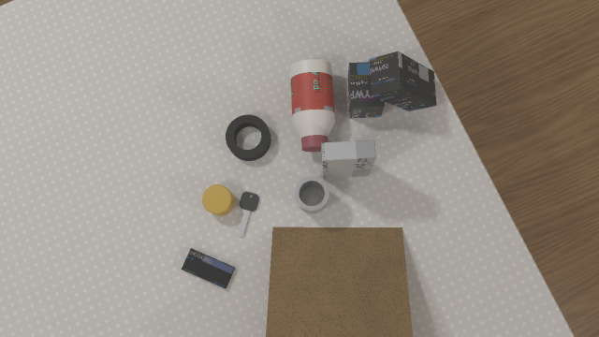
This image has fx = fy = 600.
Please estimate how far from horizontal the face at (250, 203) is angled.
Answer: around 0°
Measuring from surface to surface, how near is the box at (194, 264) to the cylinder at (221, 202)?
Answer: around 2 inches
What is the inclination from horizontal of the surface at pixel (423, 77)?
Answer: around 54°
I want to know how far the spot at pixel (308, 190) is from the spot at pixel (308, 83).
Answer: around 5 inches
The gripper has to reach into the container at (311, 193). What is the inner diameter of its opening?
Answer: around 1 inch
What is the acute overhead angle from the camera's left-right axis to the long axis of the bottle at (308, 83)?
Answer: around 87°
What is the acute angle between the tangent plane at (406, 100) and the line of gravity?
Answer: around 0°
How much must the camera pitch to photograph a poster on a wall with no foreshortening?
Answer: around 80°
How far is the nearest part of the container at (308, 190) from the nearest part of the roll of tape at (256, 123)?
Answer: around 2 inches
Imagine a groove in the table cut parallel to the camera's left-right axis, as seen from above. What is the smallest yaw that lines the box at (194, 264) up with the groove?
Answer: around 23°
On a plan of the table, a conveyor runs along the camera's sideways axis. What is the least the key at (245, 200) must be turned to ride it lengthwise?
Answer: around 75°
